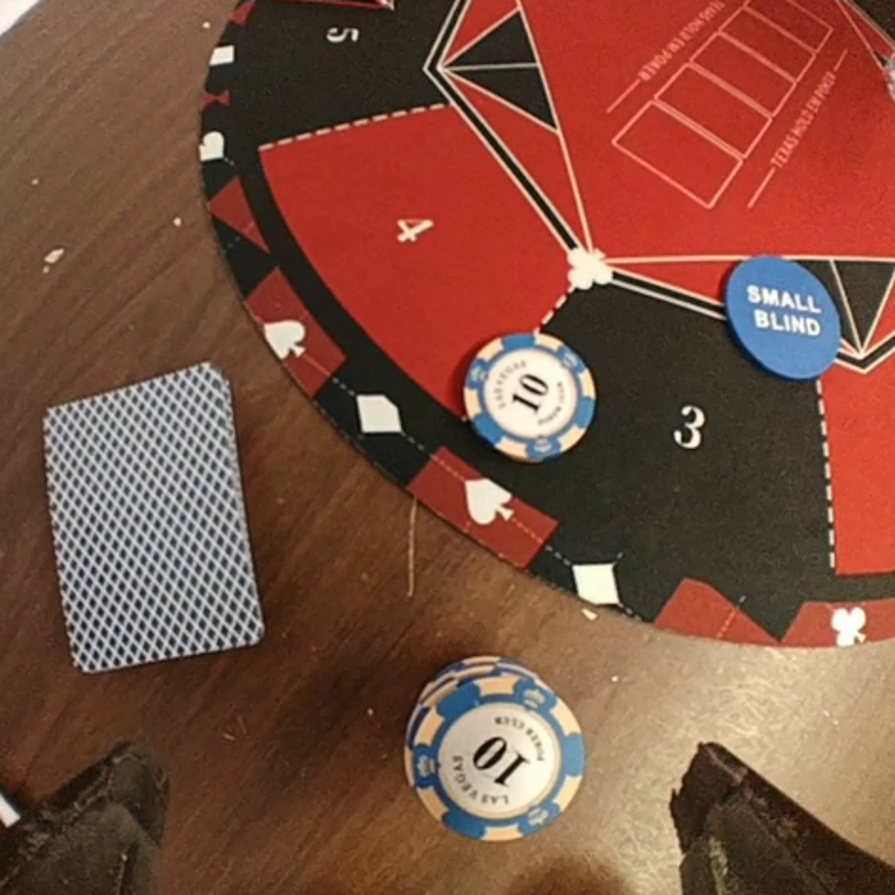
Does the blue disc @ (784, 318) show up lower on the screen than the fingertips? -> No.
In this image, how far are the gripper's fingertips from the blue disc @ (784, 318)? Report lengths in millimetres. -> 196mm.
